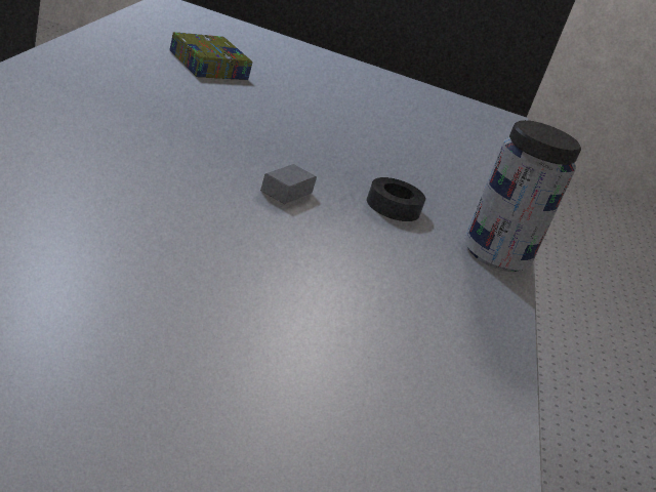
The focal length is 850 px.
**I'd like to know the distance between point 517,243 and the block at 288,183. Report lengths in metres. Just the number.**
0.222

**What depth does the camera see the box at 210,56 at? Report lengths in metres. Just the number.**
1.039

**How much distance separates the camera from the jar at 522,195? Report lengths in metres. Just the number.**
0.773

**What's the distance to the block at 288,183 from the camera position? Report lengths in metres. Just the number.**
0.803

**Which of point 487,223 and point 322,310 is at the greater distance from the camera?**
point 487,223

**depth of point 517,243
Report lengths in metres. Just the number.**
0.795

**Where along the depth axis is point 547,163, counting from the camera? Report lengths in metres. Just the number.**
0.760

